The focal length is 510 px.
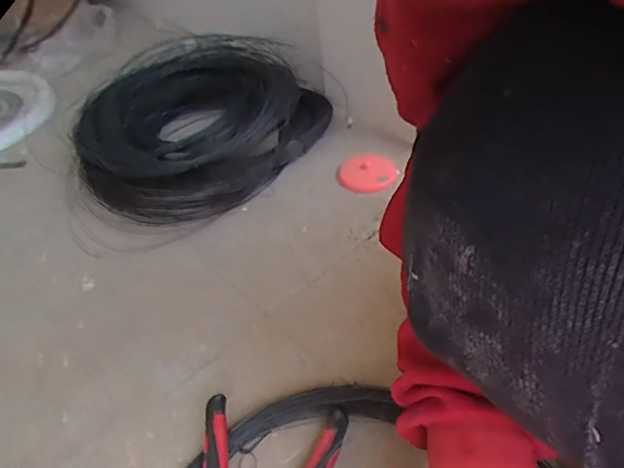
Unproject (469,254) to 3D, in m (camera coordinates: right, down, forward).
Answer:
(0.039, 0.005, 0.124)

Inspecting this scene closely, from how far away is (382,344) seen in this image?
49.7cm

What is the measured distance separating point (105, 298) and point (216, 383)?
0.169m

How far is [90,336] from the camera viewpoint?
0.532m

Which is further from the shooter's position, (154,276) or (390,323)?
(154,276)

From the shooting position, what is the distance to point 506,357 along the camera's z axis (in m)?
0.130

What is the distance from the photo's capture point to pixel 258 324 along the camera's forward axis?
0.531 metres

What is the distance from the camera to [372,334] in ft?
1.662

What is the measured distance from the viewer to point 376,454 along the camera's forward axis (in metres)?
0.417

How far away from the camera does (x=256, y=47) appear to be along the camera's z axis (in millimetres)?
766

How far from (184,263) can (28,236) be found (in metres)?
0.222

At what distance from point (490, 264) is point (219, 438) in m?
0.364

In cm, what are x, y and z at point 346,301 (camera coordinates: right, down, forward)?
(3.8, 7.2, 54.2)

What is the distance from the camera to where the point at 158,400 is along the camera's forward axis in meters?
0.485

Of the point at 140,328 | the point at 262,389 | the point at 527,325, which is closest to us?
the point at 527,325

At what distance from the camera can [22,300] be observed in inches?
22.98

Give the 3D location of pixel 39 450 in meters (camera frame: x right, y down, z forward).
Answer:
(-0.241, 0.192, 0.462)

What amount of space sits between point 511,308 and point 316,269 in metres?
0.464

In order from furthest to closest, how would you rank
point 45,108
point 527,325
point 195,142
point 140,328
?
point 45,108
point 195,142
point 140,328
point 527,325

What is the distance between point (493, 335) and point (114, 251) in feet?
1.889

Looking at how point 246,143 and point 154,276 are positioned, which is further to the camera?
point 246,143

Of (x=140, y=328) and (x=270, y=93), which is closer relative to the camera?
(x=140, y=328)

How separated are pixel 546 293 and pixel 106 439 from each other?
458 millimetres
